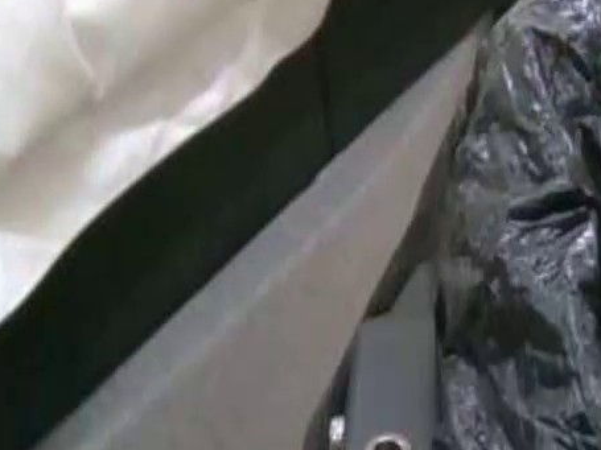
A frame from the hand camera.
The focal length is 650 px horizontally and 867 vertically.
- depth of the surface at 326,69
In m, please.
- Approx. 0.526 m.
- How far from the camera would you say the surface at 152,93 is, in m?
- Approx. 0.347 m.
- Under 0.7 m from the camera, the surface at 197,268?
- Yes.
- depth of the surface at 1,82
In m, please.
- Approx. 0.259 m.
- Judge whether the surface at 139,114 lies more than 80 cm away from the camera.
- No.
